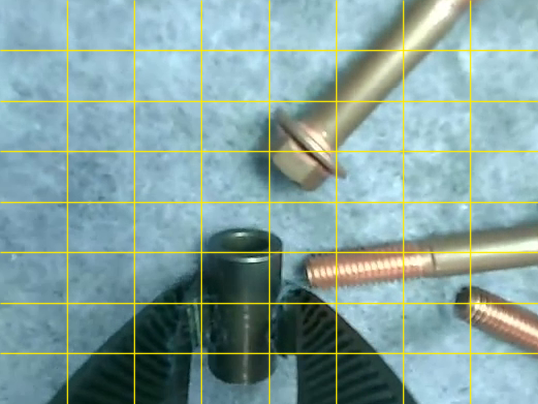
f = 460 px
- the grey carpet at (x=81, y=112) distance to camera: 105 mm
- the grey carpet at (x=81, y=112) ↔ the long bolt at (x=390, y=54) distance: 68 mm
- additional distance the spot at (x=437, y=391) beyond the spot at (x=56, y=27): 31 mm
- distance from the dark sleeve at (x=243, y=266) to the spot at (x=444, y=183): 51 mm
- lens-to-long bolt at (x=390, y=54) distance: 93 mm
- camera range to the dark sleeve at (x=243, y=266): 101 mm
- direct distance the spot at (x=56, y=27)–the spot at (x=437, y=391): 132 mm
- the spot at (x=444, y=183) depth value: 110 mm
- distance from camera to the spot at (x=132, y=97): 104 mm
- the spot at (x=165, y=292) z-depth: 112 mm
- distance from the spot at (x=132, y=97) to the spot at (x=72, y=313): 60 mm
